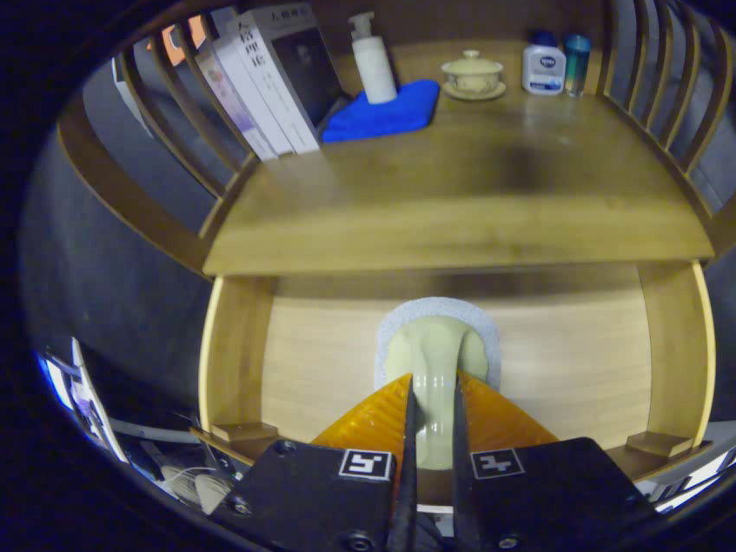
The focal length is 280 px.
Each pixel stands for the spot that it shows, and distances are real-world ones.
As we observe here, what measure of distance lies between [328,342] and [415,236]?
19.5 cm

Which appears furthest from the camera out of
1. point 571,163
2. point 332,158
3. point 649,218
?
point 332,158

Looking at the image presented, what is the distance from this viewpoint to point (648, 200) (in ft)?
0.487

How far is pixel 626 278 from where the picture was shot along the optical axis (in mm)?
221

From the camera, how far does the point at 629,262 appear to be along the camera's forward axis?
14.6 centimetres

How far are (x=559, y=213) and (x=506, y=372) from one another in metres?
0.182

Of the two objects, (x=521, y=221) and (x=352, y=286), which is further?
(x=352, y=286)

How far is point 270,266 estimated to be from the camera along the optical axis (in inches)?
10.01

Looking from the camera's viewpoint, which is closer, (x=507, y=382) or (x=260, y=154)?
(x=507, y=382)

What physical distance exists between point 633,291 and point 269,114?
1.648 feet

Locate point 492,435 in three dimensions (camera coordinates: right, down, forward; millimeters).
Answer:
(37, 62, 72)

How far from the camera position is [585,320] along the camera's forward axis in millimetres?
225

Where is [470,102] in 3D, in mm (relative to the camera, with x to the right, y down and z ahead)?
(121, -271, 288)

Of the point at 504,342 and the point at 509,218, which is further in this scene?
the point at 504,342

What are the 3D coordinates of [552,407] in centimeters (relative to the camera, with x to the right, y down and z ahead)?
(17.1, 15.6, 20.4)

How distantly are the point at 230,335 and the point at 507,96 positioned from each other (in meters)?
0.513

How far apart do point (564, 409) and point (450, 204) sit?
258 millimetres

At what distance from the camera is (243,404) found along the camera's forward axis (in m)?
0.303

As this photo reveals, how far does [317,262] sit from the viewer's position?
23.6cm

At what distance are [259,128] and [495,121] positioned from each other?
29.9cm

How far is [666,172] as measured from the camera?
0.145 metres

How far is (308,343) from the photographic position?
342mm

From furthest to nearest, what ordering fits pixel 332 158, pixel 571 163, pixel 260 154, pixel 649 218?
pixel 260 154 > pixel 332 158 > pixel 571 163 > pixel 649 218
